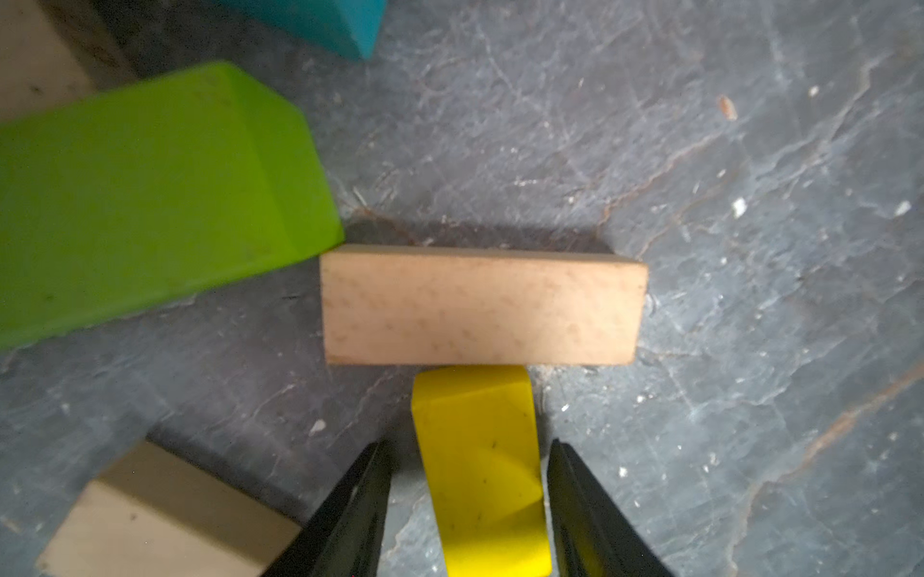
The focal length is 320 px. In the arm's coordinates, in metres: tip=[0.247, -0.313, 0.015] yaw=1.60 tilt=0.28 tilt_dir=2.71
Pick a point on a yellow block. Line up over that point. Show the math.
Yellow block: pixel (480, 474)
Spot straight below the gripper: (466, 462)
Offset right in the picture ~ 0.002 m
Offset up in the picture ~ 0.010 m (measured in the arm's xy plane; from this camera angle, the point appears below the landing spot)
Picture right, in the arm's axes = (cos(yaw), sin(yaw)) = (cos(1.60), sin(1.60)) = (-0.029, 1.000)
Picture up, in the arm's axes = (-sin(yaw), cos(yaw)) = (-1.000, -0.029)
Move = offset right * picture right + offset up * picture up = 0.002 * (-0.029, 1.000) + 0.010 * (-1.000, -0.029) = (-0.010, 0.002) m
New position = tip + move = (0.247, -0.313) + (-0.010, 0.002) = (0.237, -0.311) m
Distance to move = sqrt((-0.010)**2 + 0.002**2) = 0.010 m
Lined up already (within 0.02 m)? 0.010 < 0.02, so yes
